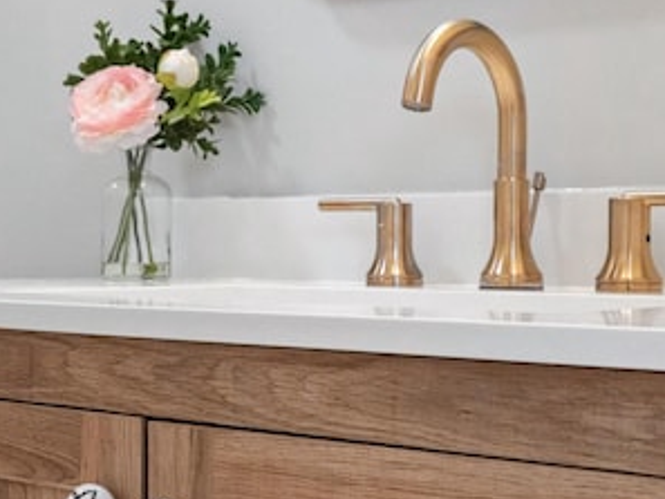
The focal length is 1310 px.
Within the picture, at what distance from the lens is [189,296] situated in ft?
3.57

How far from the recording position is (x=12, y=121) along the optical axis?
5.07ft

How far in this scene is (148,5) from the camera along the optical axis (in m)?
1.43

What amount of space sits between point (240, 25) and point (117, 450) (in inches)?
26.2

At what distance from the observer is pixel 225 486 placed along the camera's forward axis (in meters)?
0.75

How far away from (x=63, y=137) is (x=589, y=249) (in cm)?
65

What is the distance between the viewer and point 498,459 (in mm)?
662

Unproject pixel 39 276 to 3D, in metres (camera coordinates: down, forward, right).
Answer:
(0.03, 1.50, -0.34)

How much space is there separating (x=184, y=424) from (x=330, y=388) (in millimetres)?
105

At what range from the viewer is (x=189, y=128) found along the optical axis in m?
1.28

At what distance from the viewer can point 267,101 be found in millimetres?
1332

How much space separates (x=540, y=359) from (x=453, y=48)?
46 centimetres

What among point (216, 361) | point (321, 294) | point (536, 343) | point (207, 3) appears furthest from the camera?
point (207, 3)

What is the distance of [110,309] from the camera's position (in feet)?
2.65

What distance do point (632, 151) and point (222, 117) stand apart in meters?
0.43

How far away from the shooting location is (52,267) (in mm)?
1493

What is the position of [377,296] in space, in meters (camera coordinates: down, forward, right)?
(0.04, 1.09, 0.04)

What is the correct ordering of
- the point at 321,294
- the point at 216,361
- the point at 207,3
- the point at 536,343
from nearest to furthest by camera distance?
the point at 536,343, the point at 216,361, the point at 321,294, the point at 207,3

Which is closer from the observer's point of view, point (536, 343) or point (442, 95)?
point (536, 343)

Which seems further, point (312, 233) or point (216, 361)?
point (312, 233)

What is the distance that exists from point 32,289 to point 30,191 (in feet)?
1.61

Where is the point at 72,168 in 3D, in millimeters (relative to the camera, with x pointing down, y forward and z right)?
(-93, 1481, -297)

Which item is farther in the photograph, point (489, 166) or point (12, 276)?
point (12, 276)
